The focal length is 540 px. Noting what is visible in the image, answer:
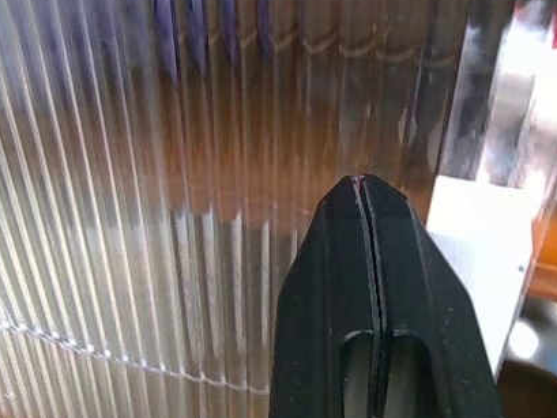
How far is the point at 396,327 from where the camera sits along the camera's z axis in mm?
72

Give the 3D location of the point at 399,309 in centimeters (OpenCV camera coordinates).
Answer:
(1.7, 1.4, 7.3)

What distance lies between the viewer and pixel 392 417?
0.077 m

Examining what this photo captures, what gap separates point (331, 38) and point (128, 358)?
172mm

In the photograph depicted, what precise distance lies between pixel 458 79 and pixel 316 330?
67 millimetres

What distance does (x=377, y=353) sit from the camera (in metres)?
0.073

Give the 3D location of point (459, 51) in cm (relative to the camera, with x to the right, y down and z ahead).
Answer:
(3.8, -3.3, 10.9)

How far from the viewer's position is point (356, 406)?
0.077 m

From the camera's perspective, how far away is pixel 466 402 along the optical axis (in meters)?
0.066

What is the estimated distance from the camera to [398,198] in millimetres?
101

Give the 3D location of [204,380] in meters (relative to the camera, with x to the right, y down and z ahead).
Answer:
(-0.030, 0.070, 0.229)

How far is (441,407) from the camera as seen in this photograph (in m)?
0.066

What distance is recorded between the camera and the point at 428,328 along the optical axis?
0.233ft

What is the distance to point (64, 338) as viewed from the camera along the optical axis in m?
0.244
